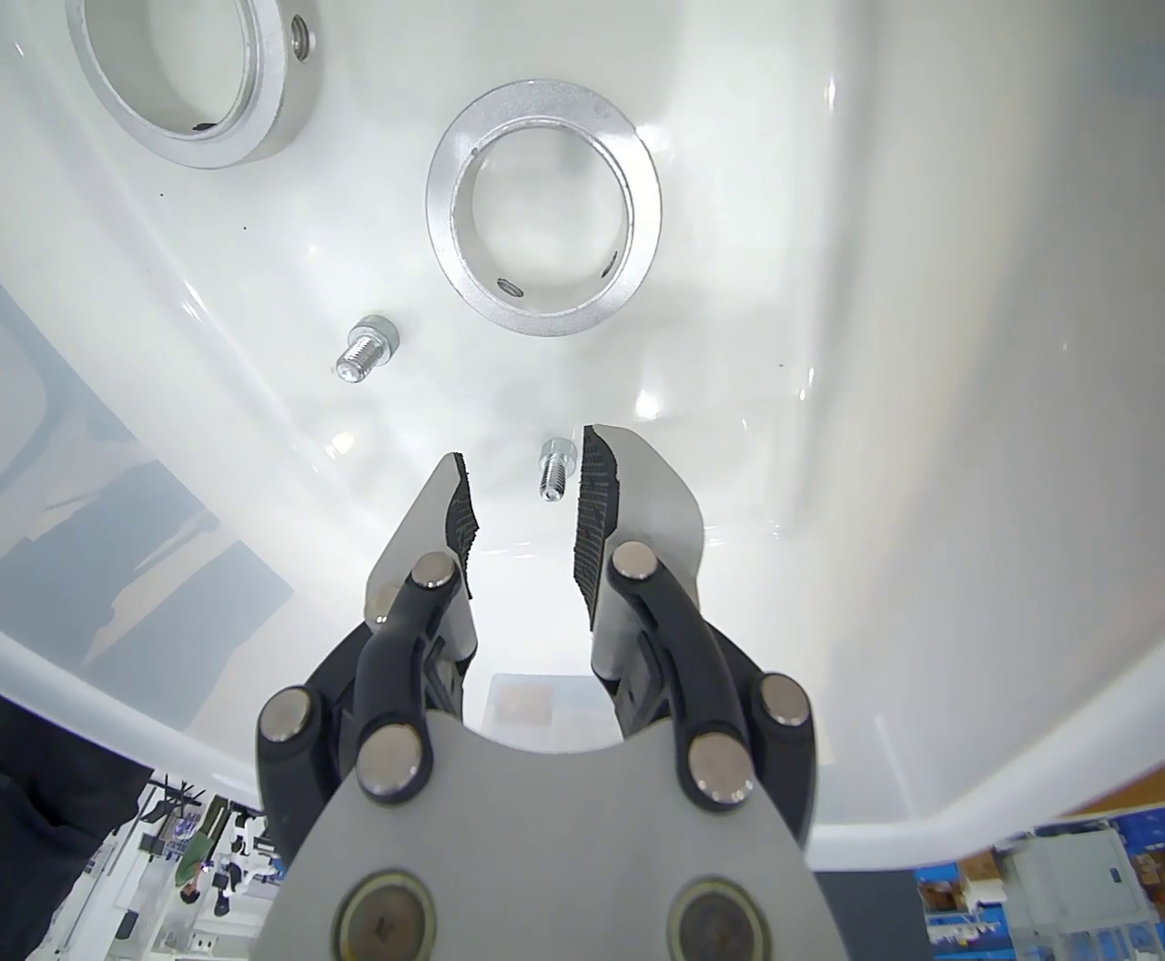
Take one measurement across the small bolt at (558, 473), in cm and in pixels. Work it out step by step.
Physical size ≈ 2.2 cm
Edges: (558, 437), (558, 500)
Size in pixels = 500 − 437 = 63 px
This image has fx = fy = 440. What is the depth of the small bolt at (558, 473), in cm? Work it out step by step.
Depth = focal length × physical size ÷ size in pixels = 440 × 2.2 ÷ 63 = 15.4 cm
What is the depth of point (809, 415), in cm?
13.0
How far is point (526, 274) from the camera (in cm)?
11.0
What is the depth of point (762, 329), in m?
0.114
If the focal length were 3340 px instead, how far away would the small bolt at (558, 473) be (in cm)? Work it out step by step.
Depth = focal length × physical size ÷ size in pixels = 3340 × 2.2 ÷ 63 = 116.6 cm
